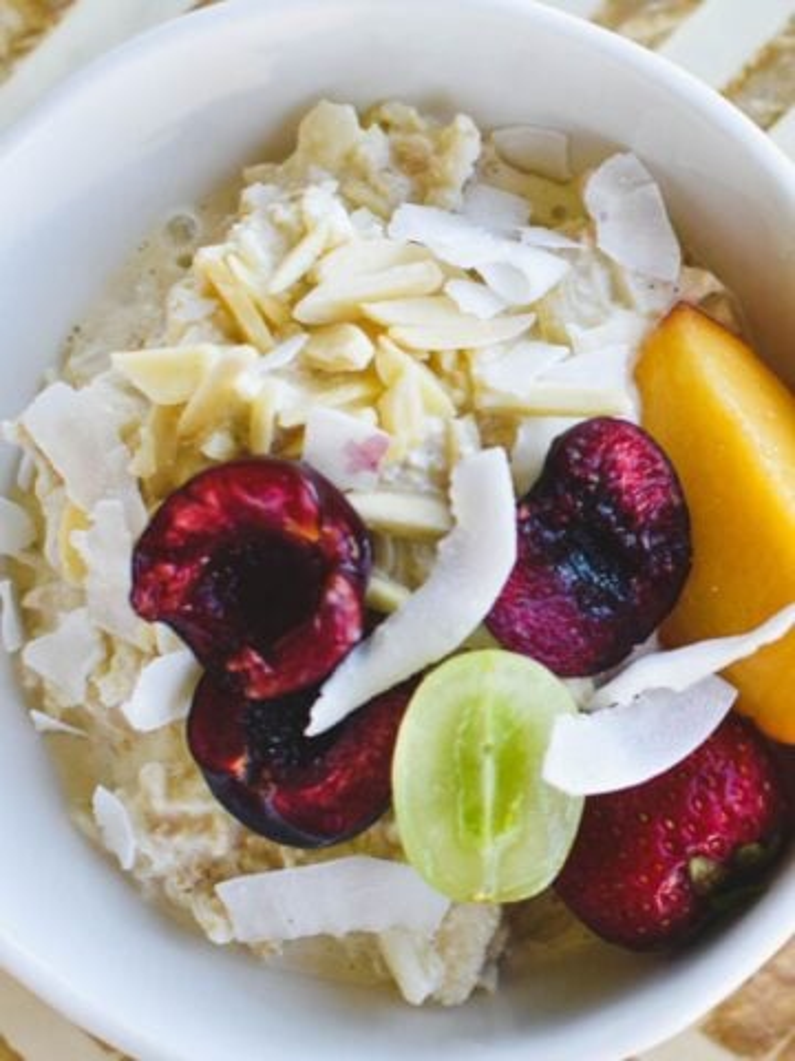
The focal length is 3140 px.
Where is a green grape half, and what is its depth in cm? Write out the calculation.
Location: (484, 779)
Edges: (480, 653), (486, 900)
Apparent span = sqrt((486 - 480)^2 + (900 - 653)^2) = 247 px
True span ≈ 2.3 cm
Distance = focal length * true span / apparent span = 3140 * 2.3 / 247 = 29.2 cm
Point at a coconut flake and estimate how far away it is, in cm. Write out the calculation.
Location: (438, 595)
Edges: (321, 732), (509, 471)
Apparent span = sqrt((509 - 321)^2 + (732 - 471)^2) = 322 px
True span ≈ 3.0 cm
Distance = focal length * true span / apparent span = 3140 * 3.0 / 322 = 29.3 cm
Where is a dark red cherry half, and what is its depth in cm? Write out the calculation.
Location: (595, 551)
Edges: (555, 670), (634, 425)
Apparent span = sqrt((634 - 555)^2 + (670 - 425)^2) = 257 px
True span ≈ 2.5 cm
Distance = focal length * true span / apparent span = 3140 * 2.5 / 257 = 30.5 cm
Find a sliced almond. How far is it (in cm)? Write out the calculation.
Location: (367, 292)
Edges: (294, 312), (440, 270)
Apparent span = sqrt((440 - 294)^2 + (312 - 270)^2) = 152 px
True span ≈ 1.5 cm
Distance = focal length * true span / apparent span = 3140 * 1.5 / 152 = 31.0 cm
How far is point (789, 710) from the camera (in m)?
0.31
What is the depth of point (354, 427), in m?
0.30
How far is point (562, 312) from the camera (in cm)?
31.7
